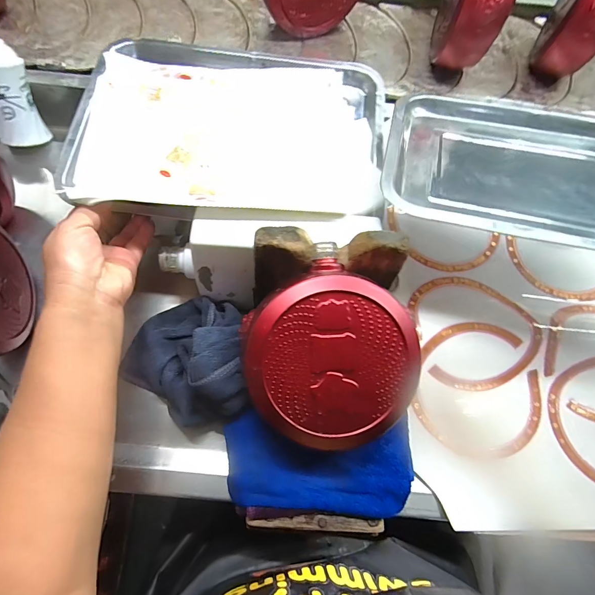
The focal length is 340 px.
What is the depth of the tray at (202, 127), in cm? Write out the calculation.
Edges: (71, 123), (383, 138)
Real size ≈ 36.8 cm
Apparent size = √((383 - 71)² + (138 - 123)²) = 312 px
Distance = focal length × real size / apparent size = 340 × 36.8 / 312 = 40.1 cm
